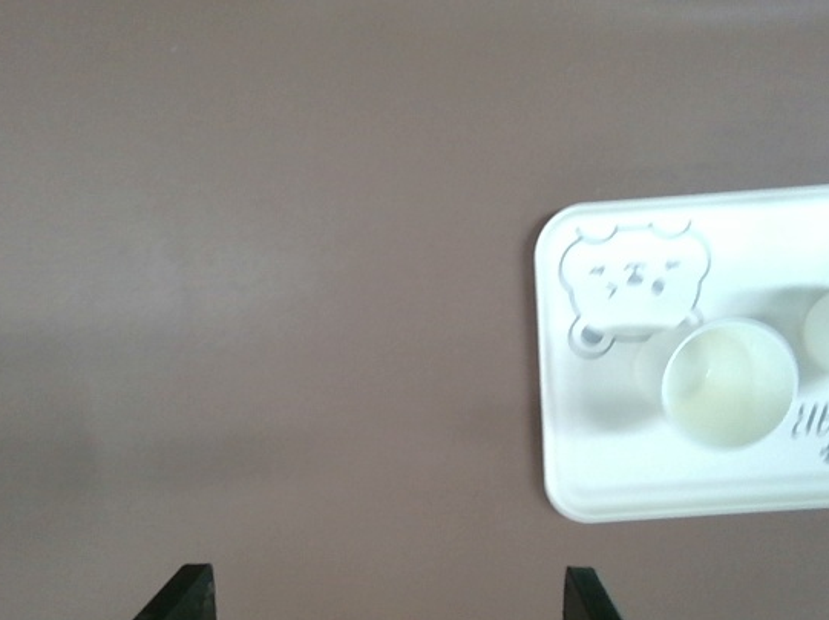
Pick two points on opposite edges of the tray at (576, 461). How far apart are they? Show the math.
Real span ≈ 22.5 cm
Edge pixels: (718, 194), (739, 512)
Span in the image = √((739 - 718)² + (512 - 194)²) = 319 px
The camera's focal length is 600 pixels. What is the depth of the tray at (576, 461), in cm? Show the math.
Distance from the camera = focal length × real span / span in the image = 600 × 22.5 / 319 = 42.3 cm
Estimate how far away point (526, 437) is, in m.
0.43
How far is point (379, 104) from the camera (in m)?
0.40
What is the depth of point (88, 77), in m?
0.40
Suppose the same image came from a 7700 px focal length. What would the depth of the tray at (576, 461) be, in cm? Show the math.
Distance from the camera = focal length × real span / span in the image = 7700 × 22.5 / 319 = 543.1 cm
